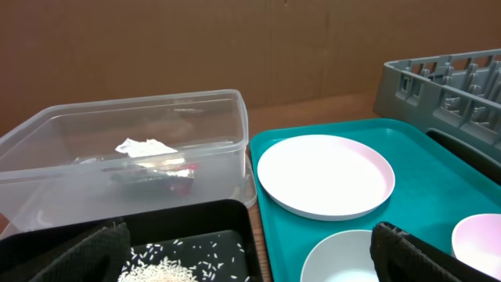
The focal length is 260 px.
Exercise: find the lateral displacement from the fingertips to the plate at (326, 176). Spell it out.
four inches to the right
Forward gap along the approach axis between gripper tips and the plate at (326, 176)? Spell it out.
nine inches
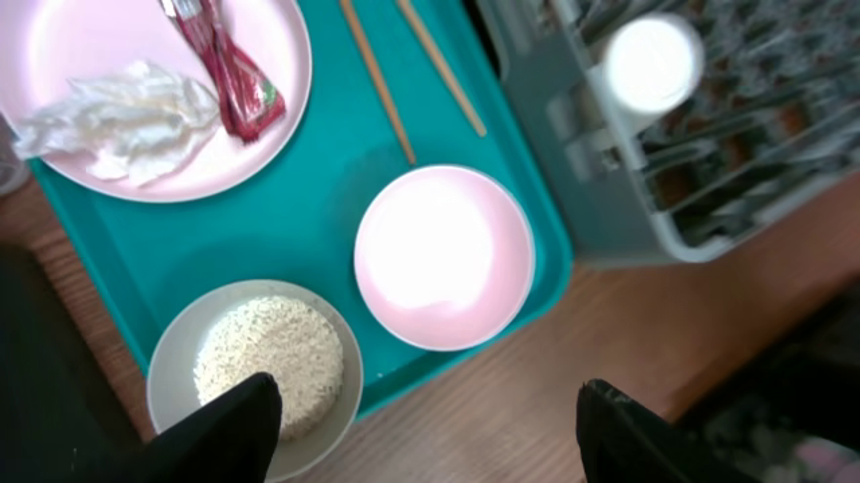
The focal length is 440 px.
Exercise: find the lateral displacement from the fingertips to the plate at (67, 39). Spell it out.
nine inches to the left
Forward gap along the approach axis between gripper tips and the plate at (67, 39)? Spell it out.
nine inches
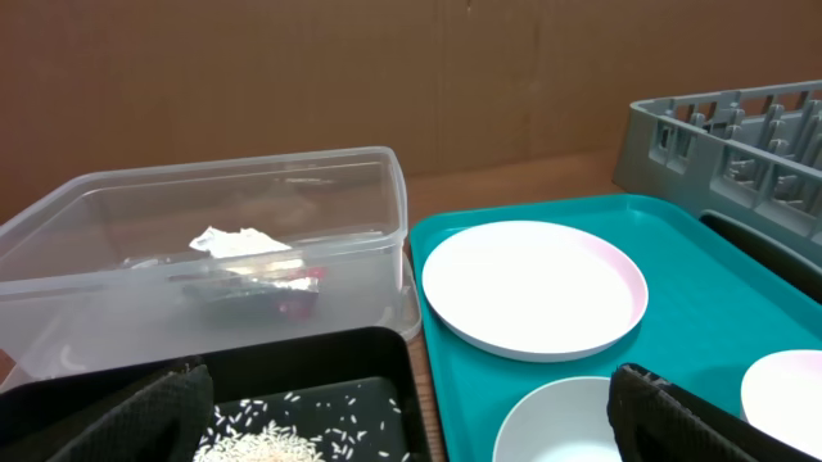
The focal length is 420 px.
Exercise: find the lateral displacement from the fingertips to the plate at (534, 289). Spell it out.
four inches to the right
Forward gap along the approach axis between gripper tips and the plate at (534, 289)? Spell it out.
nine inches
